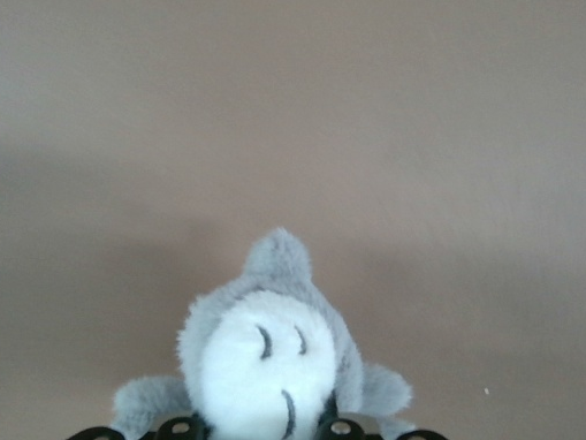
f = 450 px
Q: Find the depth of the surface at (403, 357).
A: 27.6 cm.
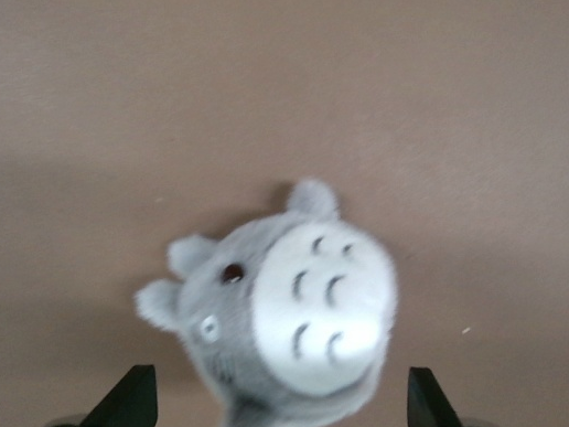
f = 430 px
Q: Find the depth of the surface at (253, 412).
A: 15.5 cm.
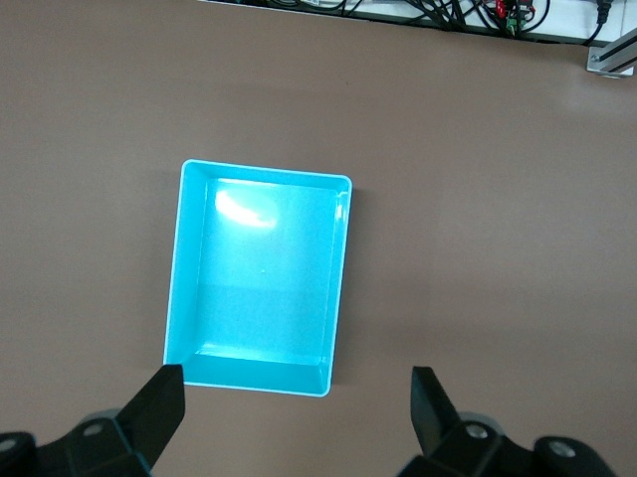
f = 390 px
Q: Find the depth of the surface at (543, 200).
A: 66.2 cm.
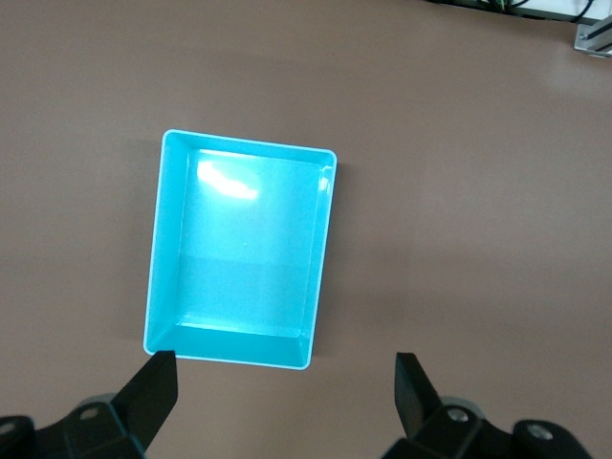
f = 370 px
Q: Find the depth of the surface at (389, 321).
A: 65.0 cm.
